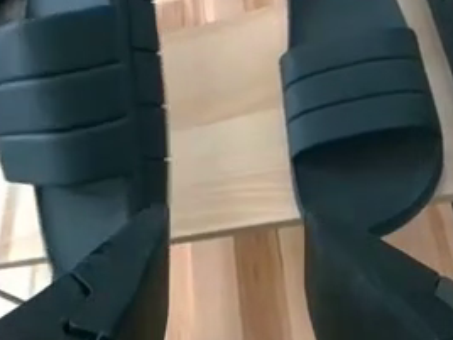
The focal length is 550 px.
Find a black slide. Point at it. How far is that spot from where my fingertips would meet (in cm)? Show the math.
Where the fingertips would meet: pixel (245, 234), depth: about 11.0 cm
Black slide: pixel (362, 119), depth: about 32.8 cm
Ahead = object depth - fingertip depth = 32.8 - 11.0 = 21.8 cm
Right of the fingertips: about 9.1 cm
Down from the fingertips: about -3.1 cm
Straight-line distance = sqrt(ahead^2 + right^2 + down^2) = sqrt(21.8^2 + 9.1^2 + (-3.1)^2) = 23.8 cm
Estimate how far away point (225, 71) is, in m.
0.453
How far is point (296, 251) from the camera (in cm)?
50.6
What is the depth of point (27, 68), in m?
0.227
